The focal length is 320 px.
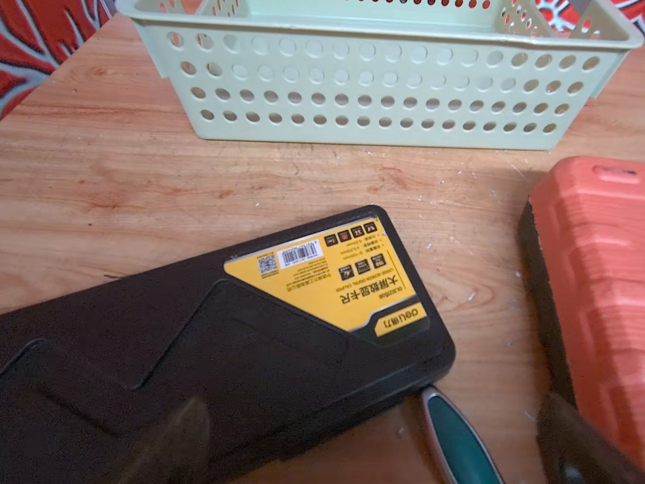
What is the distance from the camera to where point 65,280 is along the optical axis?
7.57 inches

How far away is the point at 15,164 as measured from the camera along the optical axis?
0.794ft

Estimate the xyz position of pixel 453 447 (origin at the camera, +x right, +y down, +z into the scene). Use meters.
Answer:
(0.052, 0.075, 0.125)

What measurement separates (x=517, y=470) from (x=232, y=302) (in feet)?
0.45

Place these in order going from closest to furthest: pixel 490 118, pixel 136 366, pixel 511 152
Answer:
pixel 136 366, pixel 490 118, pixel 511 152

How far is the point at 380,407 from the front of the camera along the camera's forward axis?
129 mm

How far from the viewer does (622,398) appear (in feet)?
0.32

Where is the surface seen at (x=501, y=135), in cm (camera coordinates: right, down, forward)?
(12.9, -7.2, 21.4)

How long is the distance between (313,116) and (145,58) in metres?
0.19

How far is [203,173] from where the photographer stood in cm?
23.0

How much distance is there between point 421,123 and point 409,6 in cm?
18.8

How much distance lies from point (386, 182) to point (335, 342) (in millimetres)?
118

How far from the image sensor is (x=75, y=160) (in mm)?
242

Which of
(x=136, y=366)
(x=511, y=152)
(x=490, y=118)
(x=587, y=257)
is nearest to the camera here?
(x=587, y=257)

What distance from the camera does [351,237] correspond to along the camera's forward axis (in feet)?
0.54

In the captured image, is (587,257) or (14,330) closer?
(587,257)

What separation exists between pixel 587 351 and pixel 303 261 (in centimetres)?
12.3

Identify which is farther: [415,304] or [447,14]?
[447,14]

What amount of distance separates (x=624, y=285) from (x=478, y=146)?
0.469 feet

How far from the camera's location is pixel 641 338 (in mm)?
98

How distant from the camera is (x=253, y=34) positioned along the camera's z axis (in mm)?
178

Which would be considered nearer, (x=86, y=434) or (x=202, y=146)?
(x=86, y=434)

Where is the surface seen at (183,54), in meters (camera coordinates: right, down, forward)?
(-0.076, -0.099, 0.191)
